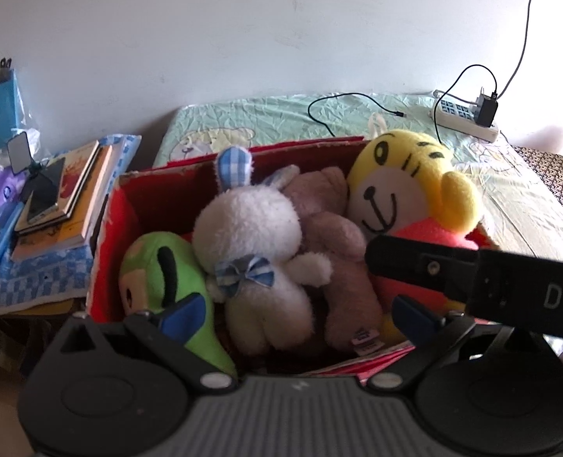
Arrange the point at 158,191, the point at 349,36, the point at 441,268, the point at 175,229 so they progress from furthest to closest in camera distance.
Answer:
the point at 349,36
the point at 175,229
the point at 158,191
the point at 441,268

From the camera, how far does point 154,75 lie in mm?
536

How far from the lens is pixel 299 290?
199 millimetres

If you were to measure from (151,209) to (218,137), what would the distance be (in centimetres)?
27.8

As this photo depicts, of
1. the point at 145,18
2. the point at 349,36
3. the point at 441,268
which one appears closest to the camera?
the point at 441,268

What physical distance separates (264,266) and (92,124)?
67.0 cm

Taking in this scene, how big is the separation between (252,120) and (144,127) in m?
0.293

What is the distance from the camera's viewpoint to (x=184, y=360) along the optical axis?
2.68 inches

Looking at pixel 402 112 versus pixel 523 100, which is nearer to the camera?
pixel 402 112

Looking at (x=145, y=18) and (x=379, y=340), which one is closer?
(x=379, y=340)

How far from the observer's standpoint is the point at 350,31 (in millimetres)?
518

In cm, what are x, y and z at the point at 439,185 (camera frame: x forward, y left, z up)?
(17.8, -10.8, 3.0)

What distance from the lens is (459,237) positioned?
17.9 cm

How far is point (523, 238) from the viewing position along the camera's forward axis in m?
0.335

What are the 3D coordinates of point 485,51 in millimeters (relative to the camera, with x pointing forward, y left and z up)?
(538, -546, 488)

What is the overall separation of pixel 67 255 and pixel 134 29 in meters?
0.462

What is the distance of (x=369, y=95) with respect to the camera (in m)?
0.624

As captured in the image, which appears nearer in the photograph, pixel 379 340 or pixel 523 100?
pixel 379 340

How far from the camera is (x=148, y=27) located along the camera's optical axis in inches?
17.72

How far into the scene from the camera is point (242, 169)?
0.235 m

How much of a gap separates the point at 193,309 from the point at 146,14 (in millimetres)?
612

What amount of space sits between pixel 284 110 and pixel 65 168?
0.462 meters

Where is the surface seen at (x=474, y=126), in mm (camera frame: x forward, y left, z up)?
(505, -416, 224)
